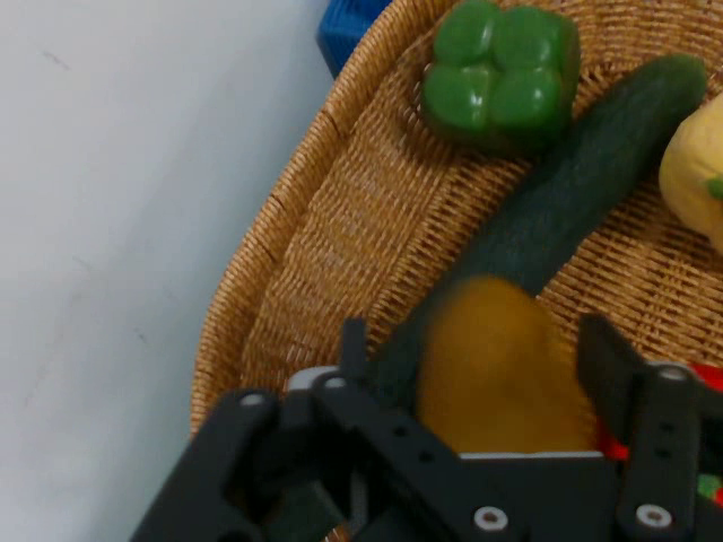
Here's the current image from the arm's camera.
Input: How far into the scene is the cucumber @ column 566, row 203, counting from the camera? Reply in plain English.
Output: The depth of the cucumber @ column 566, row 203 is 307 mm.
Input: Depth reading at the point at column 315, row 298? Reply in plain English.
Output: The camera's distance to the point at column 315, row 298 comes out to 344 mm.
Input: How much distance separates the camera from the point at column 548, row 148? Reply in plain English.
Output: Measured from the camera, the point at column 548, row 148 is 332 mm away.
